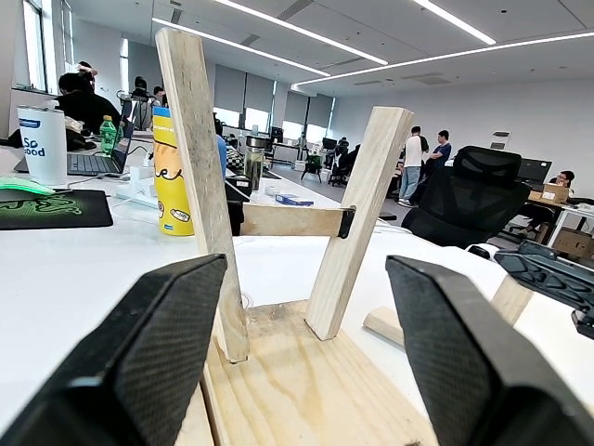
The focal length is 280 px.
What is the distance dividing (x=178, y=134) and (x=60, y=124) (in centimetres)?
73.8

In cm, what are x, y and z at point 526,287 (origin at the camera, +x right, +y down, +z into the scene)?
(20.3, 4.1, 25.5)

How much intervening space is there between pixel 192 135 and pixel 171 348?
0.13 meters

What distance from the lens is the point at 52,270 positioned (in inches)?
13.42

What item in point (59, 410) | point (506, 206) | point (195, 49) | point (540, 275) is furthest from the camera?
point (506, 206)

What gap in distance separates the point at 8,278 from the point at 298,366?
0.34 meters

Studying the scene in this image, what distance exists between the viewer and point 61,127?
0.67 meters

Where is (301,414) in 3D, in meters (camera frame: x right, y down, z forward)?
(-0.001, 0.114, 0.186)

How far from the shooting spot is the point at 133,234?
0.49 m

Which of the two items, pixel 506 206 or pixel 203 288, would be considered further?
pixel 506 206

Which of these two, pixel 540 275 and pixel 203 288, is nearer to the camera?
pixel 203 288

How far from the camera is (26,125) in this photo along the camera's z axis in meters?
0.62

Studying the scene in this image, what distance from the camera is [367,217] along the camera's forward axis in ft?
0.82

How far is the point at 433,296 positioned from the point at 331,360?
19.2cm

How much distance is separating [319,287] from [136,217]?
468mm

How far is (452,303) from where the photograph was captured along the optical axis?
63mm

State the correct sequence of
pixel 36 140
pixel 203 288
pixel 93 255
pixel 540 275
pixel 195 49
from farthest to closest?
pixel 36 140 > pixel 93 255 > pixel 540 275 > pixel 195 49 > pixel 203 288

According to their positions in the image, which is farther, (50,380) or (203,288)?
(203,288)

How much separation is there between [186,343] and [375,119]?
0.25 m

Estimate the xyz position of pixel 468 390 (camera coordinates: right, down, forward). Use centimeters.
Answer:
(3.3, 2.9, 5.6)

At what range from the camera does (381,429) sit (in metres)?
0.19

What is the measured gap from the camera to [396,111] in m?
0.24

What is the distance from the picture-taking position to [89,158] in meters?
1.00
